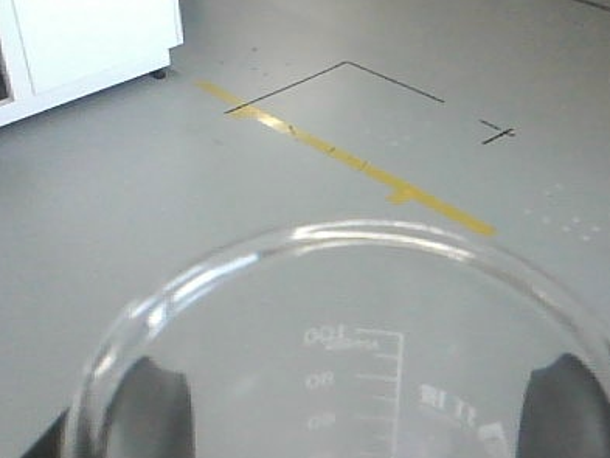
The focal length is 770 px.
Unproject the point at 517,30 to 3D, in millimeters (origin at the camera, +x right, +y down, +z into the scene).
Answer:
(805, -754, 2872)

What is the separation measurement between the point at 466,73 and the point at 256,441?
2.547 m

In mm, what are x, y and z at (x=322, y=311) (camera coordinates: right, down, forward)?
(3, 14, 135)

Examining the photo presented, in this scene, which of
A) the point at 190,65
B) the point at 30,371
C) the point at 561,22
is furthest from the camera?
the point at 561,22

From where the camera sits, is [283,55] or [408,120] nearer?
[408,120]

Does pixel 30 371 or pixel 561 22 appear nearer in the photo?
pixel 30 371

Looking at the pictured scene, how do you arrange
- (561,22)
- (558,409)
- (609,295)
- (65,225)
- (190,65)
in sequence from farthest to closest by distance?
(561,22)
(190,65)
(65,225)
(609,295)
(558,409)

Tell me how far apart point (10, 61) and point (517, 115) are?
4.740 ft

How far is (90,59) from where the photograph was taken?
2.274m

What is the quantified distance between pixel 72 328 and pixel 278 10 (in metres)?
1.784

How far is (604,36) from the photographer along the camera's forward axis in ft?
9.290

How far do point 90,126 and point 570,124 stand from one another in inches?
55.33

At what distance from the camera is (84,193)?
1966mm

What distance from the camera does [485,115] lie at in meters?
2.318

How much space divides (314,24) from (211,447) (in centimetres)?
286.4

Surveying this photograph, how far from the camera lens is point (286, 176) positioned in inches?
80.30

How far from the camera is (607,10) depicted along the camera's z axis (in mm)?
3052

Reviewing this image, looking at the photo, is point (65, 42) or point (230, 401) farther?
point (65, 42)

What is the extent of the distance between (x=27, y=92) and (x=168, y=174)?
0.489 meters

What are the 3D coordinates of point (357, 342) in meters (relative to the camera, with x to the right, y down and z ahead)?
(0.009, 0.020, 0.133)

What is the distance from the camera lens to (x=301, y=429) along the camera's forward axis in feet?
0.439

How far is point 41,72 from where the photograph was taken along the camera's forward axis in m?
2.186

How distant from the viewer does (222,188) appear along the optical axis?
1991mm
